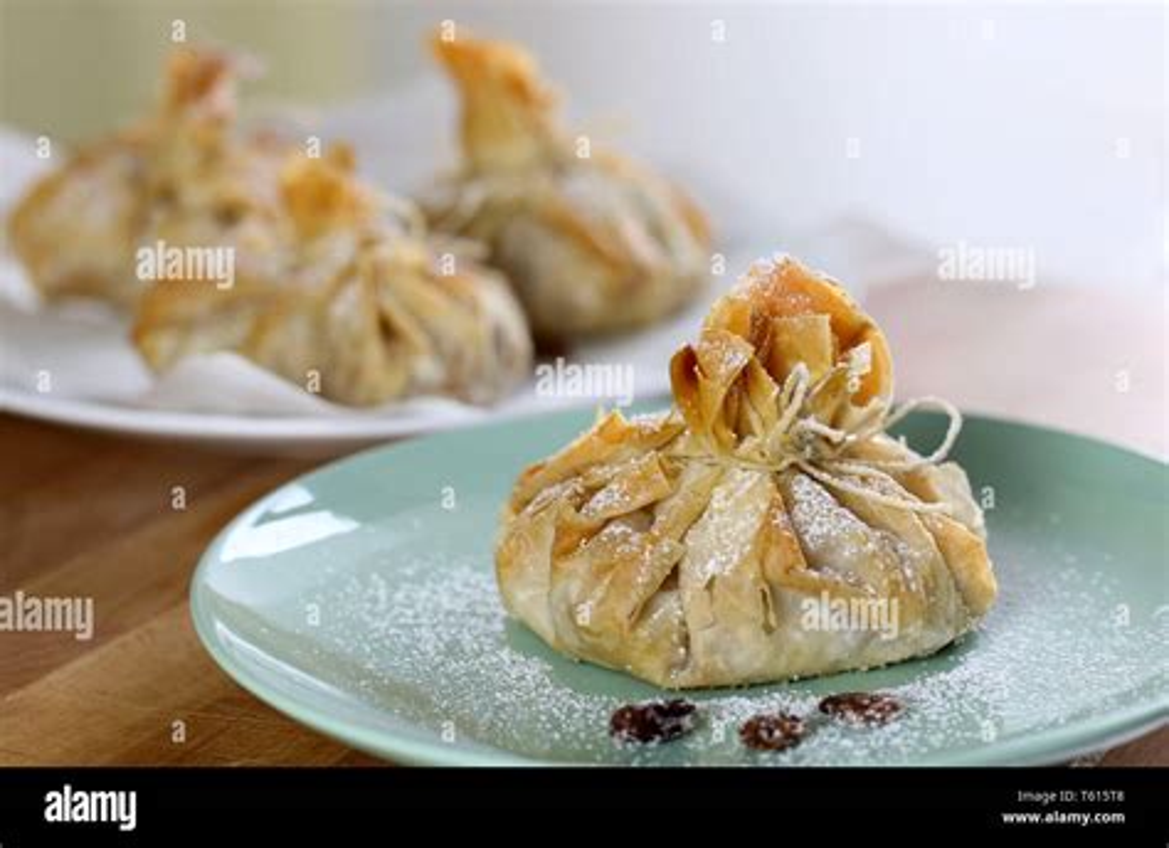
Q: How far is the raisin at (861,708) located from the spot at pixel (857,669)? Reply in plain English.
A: Straight-line distance, the raisin at (861,708) to the spot at pixel (857,669): 0.023 m.
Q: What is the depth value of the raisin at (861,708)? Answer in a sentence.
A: The range from the camera to the raisin at (861,708) is 0.545 m.
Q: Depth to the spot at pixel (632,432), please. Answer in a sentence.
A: The spot at pixel (632,432) sits 0.601 m from the camera.
